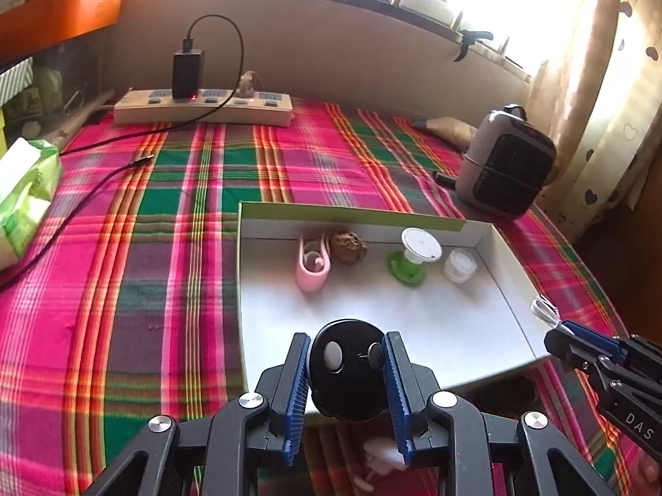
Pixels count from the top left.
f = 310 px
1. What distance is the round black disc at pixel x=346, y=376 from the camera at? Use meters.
Depth: 0.108 meters.
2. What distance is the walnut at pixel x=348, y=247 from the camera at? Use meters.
Depth: 0.219 meters.
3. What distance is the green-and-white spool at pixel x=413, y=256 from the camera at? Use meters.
Depth: 0.232 meters.
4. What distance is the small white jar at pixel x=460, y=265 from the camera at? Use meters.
Depth: 0.253 meters.
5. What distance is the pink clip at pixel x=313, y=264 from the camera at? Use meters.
Depth: 0.215 meters.
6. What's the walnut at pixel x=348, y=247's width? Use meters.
0.025 meters or so.
